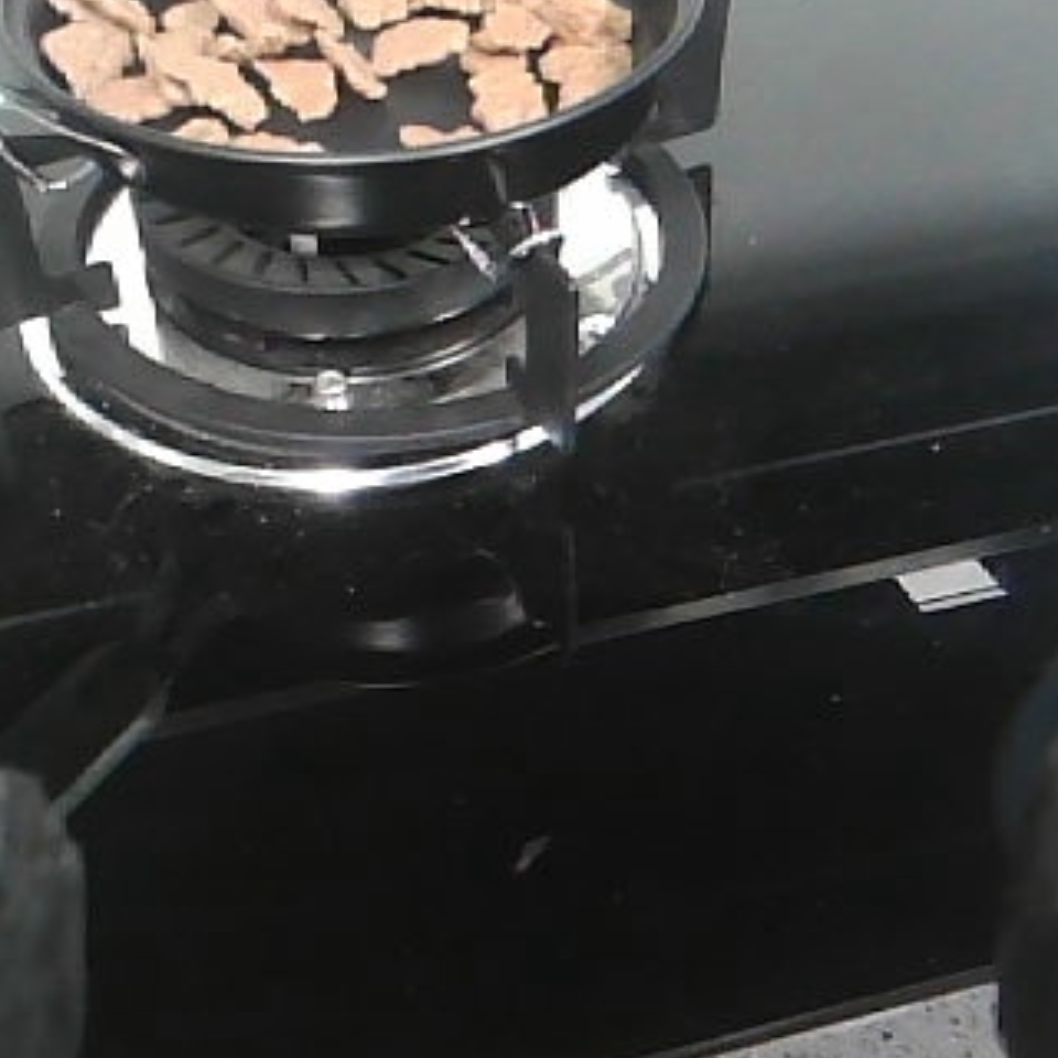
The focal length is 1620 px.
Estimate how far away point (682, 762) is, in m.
0.33
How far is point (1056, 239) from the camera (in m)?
0.45
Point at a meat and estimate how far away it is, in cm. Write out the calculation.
Pixel: (414, 44)
Opposite edges: (371, 58), (465, 27)
Apparent span = sqrt((465 - 371)^2 + (58 - 27)^2) = 99 px
Physical span ≈ 2.5 cm
Distance = focal length * physical span / apparent span = 1620 * 2.5 / 99 = 40.9 cm
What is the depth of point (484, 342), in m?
0.40
